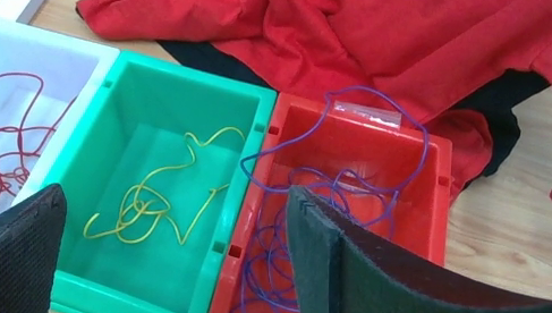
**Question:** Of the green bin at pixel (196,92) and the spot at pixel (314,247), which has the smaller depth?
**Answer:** Looks like the spot at pixel (314,247).

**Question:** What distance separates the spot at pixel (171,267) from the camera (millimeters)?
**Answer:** Around 346 millimeters.

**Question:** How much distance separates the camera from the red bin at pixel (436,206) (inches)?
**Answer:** Looks like 12 inches.

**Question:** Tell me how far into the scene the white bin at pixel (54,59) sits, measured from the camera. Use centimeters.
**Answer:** It's 35 centimeters away.

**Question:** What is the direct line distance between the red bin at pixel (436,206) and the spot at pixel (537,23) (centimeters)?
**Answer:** Somewhere around 12 centimeters.

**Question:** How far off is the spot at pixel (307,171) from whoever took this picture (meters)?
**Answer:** 0.40 meters, roughly.

